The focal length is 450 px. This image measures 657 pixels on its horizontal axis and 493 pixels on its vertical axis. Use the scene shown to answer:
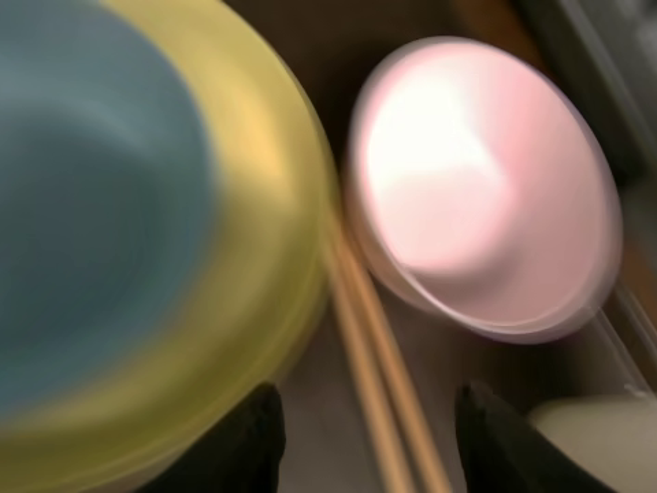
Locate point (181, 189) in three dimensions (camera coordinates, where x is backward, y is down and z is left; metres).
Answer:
(-0.177, -0.022, 0.056)

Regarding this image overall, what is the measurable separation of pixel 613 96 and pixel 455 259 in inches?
5.33

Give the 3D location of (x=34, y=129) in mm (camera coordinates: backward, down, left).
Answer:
(-165, -41, 104)

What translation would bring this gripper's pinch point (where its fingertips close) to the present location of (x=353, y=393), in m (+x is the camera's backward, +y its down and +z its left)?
(-0.084, 0.025, -0.004)

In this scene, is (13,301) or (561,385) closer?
(13,301)

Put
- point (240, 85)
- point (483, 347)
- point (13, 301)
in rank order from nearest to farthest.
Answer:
point (13, 301) → point (240, 85) → point (483, 347)

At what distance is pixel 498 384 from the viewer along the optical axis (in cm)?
20.2

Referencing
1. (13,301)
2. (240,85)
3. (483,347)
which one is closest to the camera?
(13,301)

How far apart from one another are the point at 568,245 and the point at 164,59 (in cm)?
18.5

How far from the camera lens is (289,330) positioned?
0.16 m

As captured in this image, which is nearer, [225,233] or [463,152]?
[225,233]

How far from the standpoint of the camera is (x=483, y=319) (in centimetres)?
15.9

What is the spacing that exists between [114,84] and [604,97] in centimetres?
24.6

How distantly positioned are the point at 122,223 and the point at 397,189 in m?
0.11

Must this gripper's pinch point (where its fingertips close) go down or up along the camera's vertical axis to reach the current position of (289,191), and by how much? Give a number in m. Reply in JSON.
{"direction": "up", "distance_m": 0.056}

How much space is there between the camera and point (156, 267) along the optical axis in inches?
6.60

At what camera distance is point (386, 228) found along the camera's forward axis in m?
0.20

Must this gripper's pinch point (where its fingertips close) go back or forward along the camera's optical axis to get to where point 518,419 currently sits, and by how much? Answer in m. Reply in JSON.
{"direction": "back", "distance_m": 0.024}

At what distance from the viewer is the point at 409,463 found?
0.18 m

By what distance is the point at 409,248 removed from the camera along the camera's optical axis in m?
0.20

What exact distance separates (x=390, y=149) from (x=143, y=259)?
0.361 ft

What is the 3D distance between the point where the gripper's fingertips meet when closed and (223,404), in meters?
0.07

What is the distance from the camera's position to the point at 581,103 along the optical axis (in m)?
0.25

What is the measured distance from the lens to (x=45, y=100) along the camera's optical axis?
16.8 centimetres

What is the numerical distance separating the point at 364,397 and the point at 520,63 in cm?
15.5

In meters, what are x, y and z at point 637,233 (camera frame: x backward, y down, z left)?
(-0.251, -0.008, -0.185)

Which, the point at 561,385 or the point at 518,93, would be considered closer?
the point at 518,93
